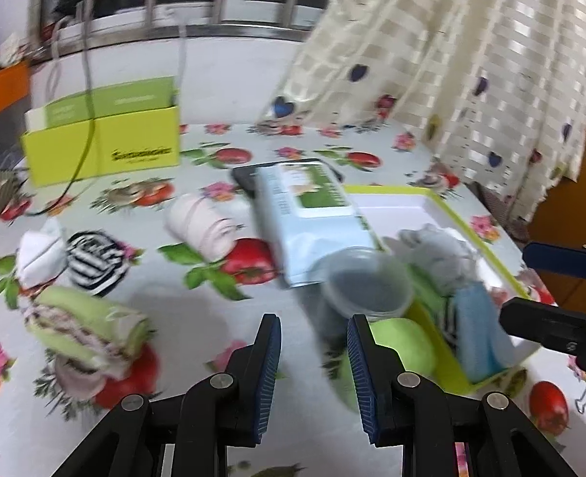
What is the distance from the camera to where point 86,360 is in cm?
16.6

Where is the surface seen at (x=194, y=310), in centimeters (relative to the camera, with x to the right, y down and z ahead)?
(-8.5, 6.1, 24.1)

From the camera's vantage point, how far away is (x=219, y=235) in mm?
270

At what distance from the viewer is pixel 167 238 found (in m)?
0.306

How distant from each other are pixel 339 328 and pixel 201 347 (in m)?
0.108

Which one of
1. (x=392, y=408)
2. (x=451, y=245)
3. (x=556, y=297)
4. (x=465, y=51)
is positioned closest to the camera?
(x=392, y=408)

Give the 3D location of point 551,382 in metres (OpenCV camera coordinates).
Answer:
(0.274, 0.153, 0.200)

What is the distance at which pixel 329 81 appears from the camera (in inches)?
21.14

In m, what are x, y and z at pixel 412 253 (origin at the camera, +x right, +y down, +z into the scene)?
(0.123, 0.015, 0.291)

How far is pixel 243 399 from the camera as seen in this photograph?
0.073 metres

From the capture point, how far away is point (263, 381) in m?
0.082

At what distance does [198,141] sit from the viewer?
0.517 metres

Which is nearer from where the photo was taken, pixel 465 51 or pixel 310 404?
pixel 310 404

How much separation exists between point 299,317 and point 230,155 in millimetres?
329

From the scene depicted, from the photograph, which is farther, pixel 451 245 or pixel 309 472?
pixel 451 245

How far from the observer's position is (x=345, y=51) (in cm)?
50.2

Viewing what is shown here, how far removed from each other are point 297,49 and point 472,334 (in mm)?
572

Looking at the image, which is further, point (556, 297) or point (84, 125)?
point (556, 297)

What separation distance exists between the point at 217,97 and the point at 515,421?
25.14 inches

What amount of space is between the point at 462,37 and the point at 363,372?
0.753 m

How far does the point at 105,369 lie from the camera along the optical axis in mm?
166

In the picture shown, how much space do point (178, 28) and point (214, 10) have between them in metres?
0.077

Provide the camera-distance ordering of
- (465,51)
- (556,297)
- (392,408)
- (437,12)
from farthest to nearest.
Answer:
(556,297) → (465,51) → (437,12) → (392,408)
